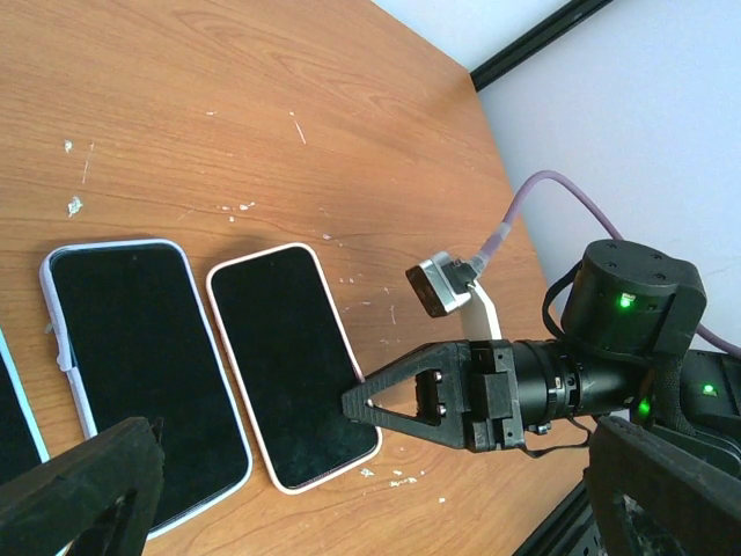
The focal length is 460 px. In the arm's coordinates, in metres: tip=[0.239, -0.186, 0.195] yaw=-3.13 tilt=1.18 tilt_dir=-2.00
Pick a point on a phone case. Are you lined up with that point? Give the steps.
Phone case: pixel (281, 487)
Going straight down, the gripper lands at: (81, 504)
Gap right in the image ≈ 0.103 m
Gap up in the image ≈ 0.017 m
Image right, in the arm's axes = (cos(yaw), sin(yaw)) = (cos(-3.13), sin(-3.13)) = (-1.000, -0.012)
Image up, in the arm's axes = (-sin(yaw), cos(yaw)) = (0.012, -1.000)
Move = gap right × image right + gap up × image up = 0.103 × (-1.000, -0.012) + 0.017 × (0.012, -1.000) = (-0.103, -0.018) m
Goal = tip + move = (0.239, -0.186) + (-0.103, -0.018) = (0.136, -0.204) m
Distance to move = √((-0.103)² + (-0.018)²) = 0.105 m
Lined up (within 0.02 m)? 0.105 ≥ 0.02, so no
